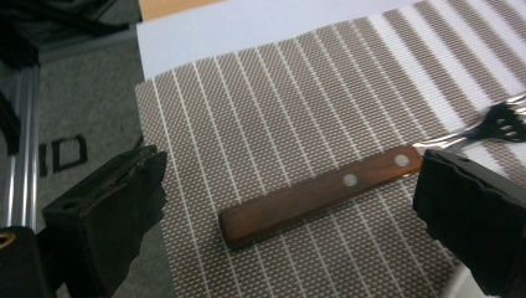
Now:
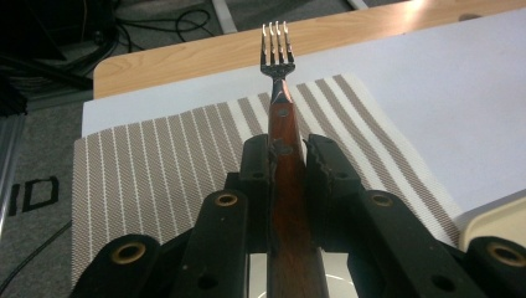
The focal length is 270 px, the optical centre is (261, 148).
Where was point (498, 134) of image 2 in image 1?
out of view
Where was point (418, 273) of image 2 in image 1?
on the gripper
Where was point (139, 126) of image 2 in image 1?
[235, 57]
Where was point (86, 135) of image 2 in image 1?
[152, 76]
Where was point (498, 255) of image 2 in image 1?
on the gripper
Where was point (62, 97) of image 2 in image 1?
[75, 46]
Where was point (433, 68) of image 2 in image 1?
out of view
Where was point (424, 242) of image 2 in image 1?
on the gripper
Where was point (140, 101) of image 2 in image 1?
[226, 18]
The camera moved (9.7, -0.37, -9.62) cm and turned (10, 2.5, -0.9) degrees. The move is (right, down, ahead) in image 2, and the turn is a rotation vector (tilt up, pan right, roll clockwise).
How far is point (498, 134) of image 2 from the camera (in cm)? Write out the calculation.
In image 1: out of view, so can't triangulate
Estimated depth ≈ 26.6 cm
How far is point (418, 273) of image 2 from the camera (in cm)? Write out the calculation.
In image 1: it moves with the camera, so can't triangulate
Estimated depth ≈ 4.9 cm
